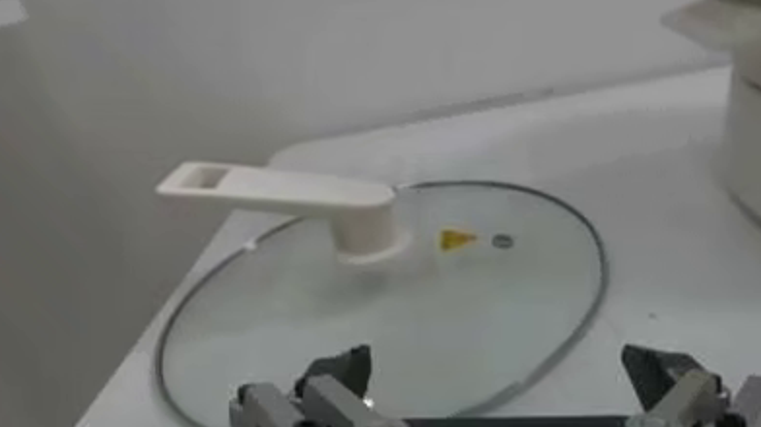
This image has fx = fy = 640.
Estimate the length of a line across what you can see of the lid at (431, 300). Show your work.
Physical size ≈ 28.0 cm
Endpoints: (173, 321), (605, 286)
Apparent size = sqrt((605 - 173)^2 + (321 - 286)^2) = 433 px
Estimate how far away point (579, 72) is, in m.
0.705
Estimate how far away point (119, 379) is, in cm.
37.5
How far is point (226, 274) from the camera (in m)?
0.467
